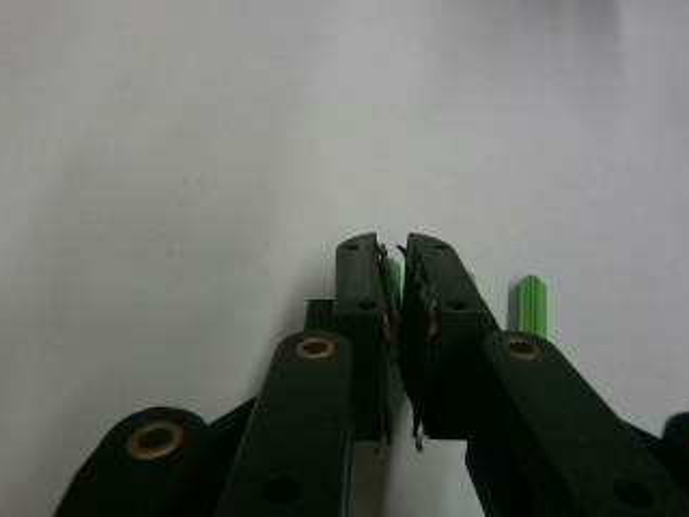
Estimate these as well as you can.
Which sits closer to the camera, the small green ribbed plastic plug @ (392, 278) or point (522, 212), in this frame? the small green ribbed plastic plug @ (392, 278)
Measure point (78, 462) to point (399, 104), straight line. 12.4 cm
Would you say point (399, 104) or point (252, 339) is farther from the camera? point (399, 104)
